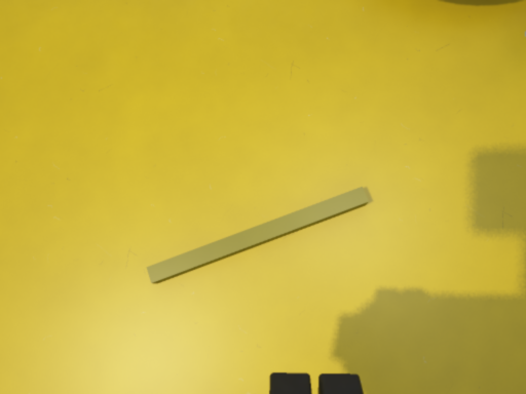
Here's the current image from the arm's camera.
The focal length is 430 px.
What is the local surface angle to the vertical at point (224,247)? 89°
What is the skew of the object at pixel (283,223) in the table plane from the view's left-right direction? 20°
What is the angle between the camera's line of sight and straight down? 14°
